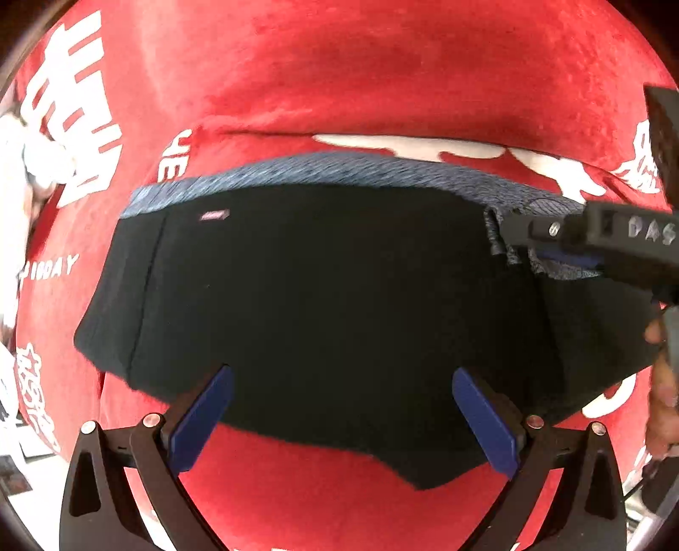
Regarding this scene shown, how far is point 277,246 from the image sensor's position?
150 mm

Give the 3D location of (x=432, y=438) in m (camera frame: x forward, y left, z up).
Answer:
(0.117, -0.049, -0.081)

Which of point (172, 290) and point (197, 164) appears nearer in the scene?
point (172, 290)

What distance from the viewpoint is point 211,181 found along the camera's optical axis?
16.4 centimetres

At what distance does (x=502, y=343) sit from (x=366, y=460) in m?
0.104

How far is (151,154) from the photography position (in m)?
0.218

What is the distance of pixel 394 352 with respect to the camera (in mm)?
130

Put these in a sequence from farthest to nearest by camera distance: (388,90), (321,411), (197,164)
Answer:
(197,164) → (388,90) → (321,411)

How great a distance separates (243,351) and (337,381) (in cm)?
5.4

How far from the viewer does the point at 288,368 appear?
13.2 cm

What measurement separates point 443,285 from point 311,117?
18.2 centimetres

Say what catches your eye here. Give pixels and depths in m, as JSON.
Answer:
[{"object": "pants", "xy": [322, 296], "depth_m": 0.140}, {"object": "red cloth", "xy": [339, 76], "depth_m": 0.162}]

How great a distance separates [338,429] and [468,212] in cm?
15.1

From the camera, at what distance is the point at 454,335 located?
0.423 ft

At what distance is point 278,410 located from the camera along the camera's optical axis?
127 millimetres

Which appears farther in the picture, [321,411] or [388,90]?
[388,90]

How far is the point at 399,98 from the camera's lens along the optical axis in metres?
0.171

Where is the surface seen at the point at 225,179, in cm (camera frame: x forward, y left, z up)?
(16.2, 8.1, 7.7)
